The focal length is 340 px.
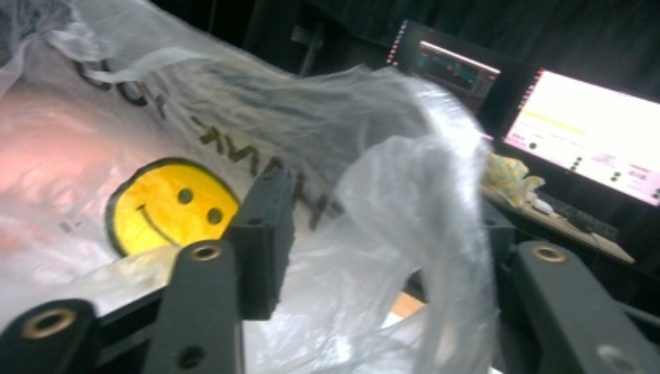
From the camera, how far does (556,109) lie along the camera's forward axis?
4.531 ft

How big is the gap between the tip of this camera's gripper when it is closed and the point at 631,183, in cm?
160.4

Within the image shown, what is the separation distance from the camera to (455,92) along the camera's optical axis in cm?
151.9

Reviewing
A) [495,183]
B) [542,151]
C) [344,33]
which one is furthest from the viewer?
[344,33]

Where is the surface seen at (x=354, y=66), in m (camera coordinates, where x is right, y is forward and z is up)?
(0.153, 2.021, 0.729)

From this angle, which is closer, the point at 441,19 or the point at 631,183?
the point at 631,183

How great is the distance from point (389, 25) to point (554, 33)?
2.753ft

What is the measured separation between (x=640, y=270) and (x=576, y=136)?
575 millimetres

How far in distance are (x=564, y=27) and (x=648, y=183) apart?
34.30 inches

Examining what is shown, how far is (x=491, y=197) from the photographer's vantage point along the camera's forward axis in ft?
3.647

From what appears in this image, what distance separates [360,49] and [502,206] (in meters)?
1.331

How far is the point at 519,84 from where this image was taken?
1.428 m

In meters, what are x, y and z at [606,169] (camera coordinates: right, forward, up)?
(1.077, 1.298, 0.073)

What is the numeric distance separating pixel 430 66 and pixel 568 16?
0.759 m

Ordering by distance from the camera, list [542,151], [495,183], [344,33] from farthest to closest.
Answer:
[344,33], [542,151], [495,183]

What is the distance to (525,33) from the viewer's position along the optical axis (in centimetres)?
170.1

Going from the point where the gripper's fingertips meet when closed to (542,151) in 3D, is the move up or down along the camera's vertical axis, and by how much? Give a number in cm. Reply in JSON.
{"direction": "up", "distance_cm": 16.0}

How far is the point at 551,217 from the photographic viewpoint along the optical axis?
116.8 cm

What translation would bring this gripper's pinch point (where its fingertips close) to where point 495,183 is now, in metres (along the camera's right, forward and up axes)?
(0.601, 1.117, 0.026)

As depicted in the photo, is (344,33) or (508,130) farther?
(344,33)

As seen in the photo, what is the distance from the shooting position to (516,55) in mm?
1728

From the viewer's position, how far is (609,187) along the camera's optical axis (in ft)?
4.245

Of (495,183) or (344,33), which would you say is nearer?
(495,183)

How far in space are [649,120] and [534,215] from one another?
0.623 m

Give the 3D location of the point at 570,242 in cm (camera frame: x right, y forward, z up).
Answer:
(75.3, 104.3, -16.9)

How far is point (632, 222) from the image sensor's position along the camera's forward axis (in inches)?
57.58
